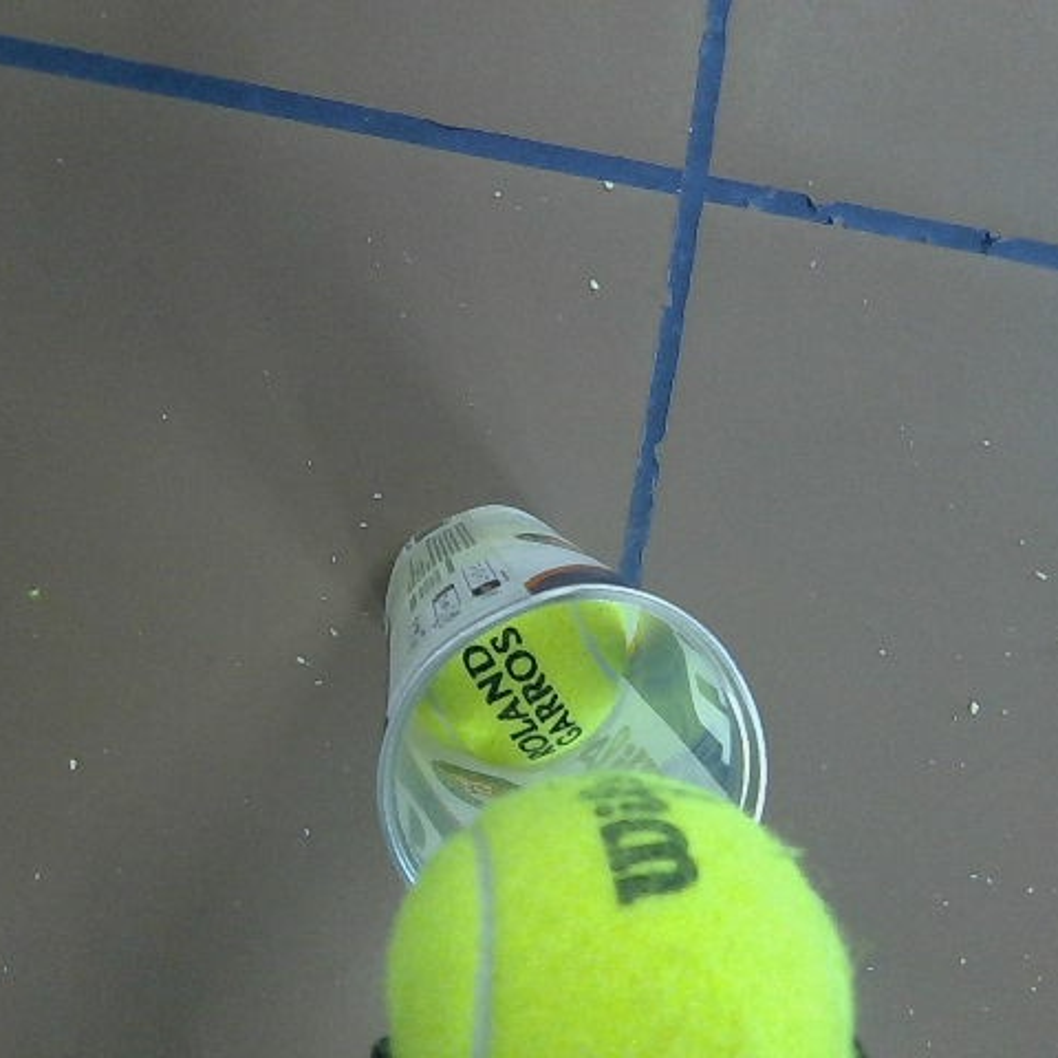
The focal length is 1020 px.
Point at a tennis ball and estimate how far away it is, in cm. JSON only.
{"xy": [611, 915], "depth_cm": 11.3}
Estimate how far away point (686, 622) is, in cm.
19.7
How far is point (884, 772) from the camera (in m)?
0.440
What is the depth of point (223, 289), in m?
0.376
